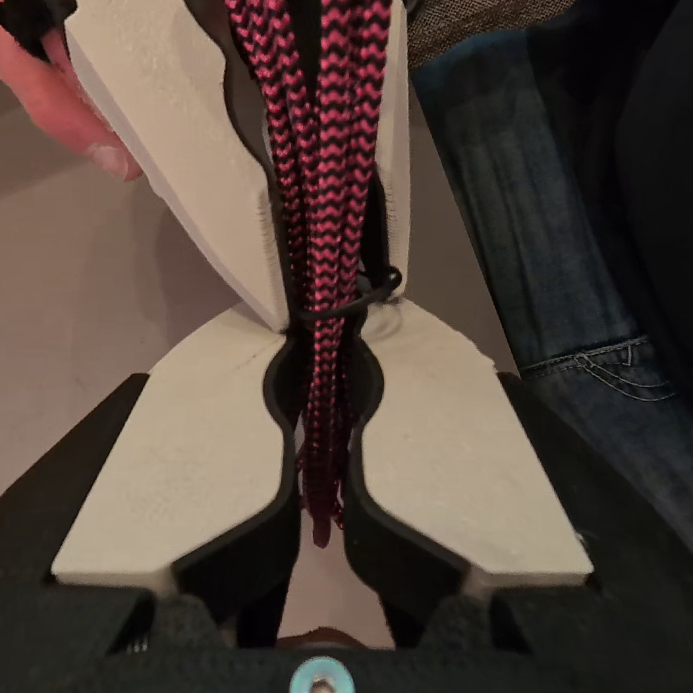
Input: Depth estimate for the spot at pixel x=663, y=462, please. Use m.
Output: 0.391m.
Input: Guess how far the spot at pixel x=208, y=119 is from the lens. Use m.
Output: 0.090m.
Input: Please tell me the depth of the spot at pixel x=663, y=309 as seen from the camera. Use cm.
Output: 34.4cm.
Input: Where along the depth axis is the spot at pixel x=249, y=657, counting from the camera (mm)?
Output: 53mm.
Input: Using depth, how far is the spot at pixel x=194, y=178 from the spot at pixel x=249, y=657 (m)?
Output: 0.074m.
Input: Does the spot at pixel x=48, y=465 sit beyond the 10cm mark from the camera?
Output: Nope.
